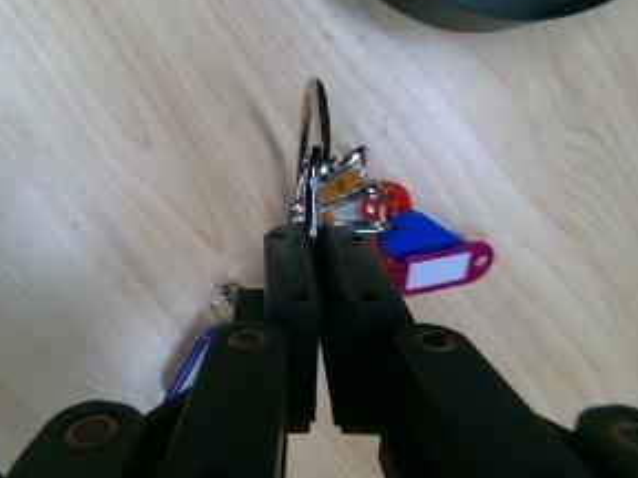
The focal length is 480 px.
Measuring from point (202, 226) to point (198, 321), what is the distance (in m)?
0.04

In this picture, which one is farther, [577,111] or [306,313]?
[577,111]

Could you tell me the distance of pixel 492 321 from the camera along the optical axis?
237 mm

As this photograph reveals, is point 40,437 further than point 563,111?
No

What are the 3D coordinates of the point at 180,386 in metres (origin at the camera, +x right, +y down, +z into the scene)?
(-0.059, 0.063, 0.198)

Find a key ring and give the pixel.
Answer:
(313, 149)

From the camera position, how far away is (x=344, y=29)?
18.2cm

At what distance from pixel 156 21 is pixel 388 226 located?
0.382ft

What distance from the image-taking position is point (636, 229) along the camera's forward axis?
0.802 ft

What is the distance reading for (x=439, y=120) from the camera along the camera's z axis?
20.2 cm

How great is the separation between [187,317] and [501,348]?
15.2 centimetres

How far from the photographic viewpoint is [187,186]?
0.594 ft

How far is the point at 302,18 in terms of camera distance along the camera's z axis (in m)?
0.18

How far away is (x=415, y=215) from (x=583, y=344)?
0.12 meters

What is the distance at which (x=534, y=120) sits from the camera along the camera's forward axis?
0.21 metres

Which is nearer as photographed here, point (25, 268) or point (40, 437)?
point (40, 437)

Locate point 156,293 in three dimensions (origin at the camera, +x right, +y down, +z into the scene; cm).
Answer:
(-6.6, 2.2, 18.9)

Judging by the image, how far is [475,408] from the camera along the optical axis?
0.06 metres
